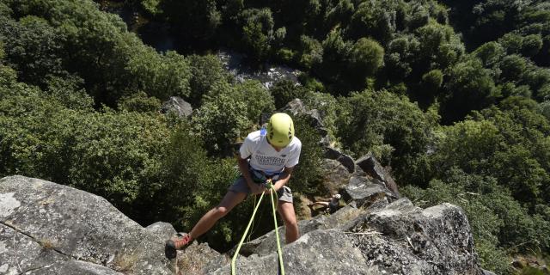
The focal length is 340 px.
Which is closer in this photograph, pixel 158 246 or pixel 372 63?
pixel 158 246

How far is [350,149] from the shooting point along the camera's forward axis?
3766cm

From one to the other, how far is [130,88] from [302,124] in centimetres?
2063

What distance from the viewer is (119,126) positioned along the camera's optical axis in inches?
718

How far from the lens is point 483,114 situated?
5791cm

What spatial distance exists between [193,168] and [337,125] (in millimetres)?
24810

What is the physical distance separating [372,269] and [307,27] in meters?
64.1

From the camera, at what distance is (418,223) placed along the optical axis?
770cm

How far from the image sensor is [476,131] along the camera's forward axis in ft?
140

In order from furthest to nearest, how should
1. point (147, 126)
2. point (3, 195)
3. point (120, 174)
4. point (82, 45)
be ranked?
point (82, 45) → point (147, 126) → point (120, 174) → point (3, 195)

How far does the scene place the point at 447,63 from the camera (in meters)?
71.8

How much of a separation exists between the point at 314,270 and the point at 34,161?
16.2m

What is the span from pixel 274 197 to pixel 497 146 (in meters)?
43.2

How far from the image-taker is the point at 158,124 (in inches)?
906

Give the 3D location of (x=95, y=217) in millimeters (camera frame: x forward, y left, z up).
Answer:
(7863, 4099, -1838)

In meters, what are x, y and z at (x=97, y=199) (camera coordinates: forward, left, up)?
(8.27, 4.27, -1.50)

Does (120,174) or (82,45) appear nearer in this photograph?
(120,174)

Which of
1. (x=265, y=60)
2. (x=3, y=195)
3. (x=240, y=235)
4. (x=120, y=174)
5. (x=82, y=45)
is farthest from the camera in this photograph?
(x=265, y=60)

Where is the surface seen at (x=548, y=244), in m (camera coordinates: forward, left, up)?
(34.25, -27.27, -10.66)

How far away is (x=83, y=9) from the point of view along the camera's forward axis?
1293 inches

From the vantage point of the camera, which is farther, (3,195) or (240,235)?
(240,235)

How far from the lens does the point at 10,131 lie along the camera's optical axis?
16.9m

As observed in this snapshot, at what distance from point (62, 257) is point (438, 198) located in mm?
28359
